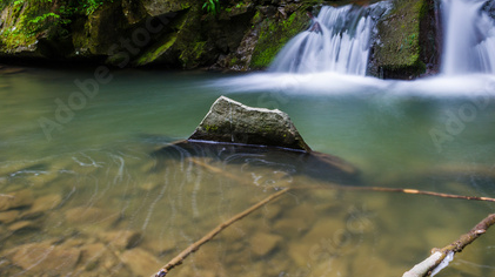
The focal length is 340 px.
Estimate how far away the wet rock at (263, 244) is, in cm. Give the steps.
Edges: (249, 240), (282, 240)
Physical size: about 19.6 cm
Apparent size = 282 - 249 = 33 px
Distance = focal length * physical size / apparent size = 340 * 19.6 / 33 = 201.9 cm
